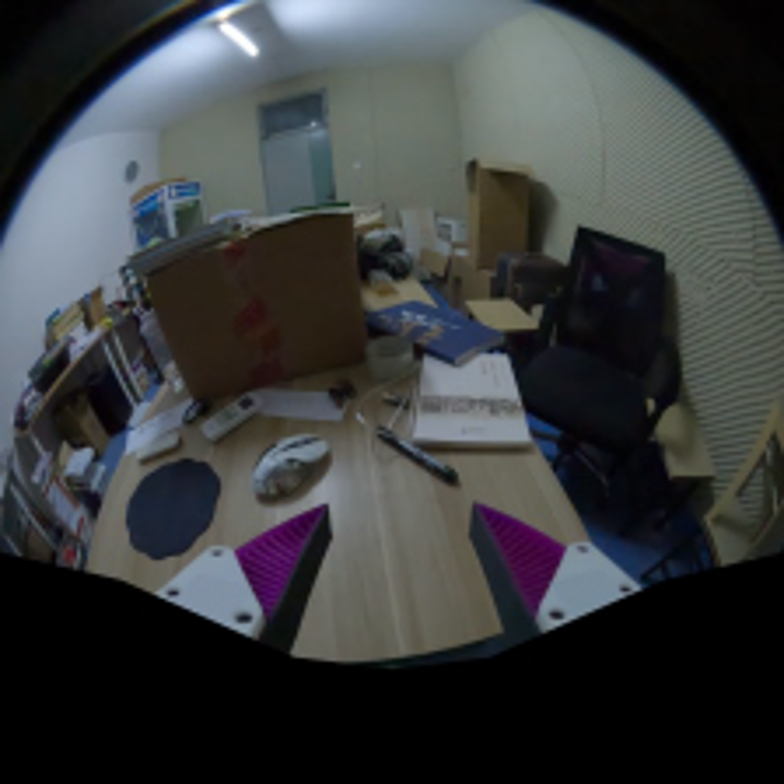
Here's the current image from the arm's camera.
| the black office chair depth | 105.0 cm |
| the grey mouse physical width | 6.4 cm |
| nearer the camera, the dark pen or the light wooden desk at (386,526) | the light wooden desk |
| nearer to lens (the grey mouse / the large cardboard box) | the grey mouse |
